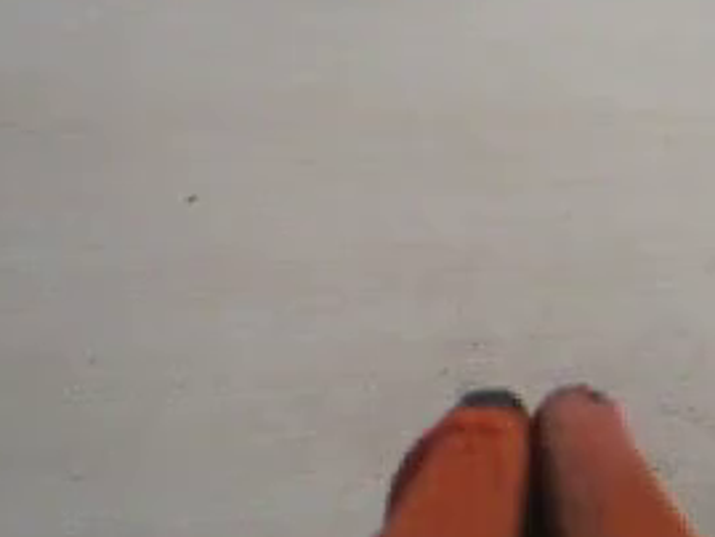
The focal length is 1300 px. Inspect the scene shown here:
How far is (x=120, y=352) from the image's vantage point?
41.5cm

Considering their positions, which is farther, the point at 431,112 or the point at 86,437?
the point at 431,112

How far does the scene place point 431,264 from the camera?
464 mm

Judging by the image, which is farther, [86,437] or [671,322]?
[671,322]

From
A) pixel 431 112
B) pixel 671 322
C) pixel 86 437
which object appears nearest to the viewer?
pixel 86 437

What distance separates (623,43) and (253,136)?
0.692ft

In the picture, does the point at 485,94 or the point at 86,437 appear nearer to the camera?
the point at 86,437

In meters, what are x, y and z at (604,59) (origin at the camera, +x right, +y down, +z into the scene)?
(0.117, -0.099, 0.611)

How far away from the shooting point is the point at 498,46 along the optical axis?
0.611 m

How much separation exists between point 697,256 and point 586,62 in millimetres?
154

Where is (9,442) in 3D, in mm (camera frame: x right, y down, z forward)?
(-93, 46, 381)

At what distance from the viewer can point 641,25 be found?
2.133 feet

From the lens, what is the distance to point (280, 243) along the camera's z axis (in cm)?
46.6

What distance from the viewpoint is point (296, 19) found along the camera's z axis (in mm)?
607

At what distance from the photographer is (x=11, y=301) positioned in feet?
1.404

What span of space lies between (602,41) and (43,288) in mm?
312

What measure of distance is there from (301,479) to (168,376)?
57mm

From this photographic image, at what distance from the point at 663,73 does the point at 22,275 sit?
31.6 cm

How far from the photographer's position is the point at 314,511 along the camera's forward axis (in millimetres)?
370

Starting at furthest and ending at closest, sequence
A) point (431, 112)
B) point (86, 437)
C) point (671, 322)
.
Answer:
point (431, 112)
point (671, 322)
point (86, 437)

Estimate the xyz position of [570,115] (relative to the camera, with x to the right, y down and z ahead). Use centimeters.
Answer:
(9.3, -6.6, 56.4)

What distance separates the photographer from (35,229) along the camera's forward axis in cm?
45.9

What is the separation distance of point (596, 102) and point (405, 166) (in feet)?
0.367
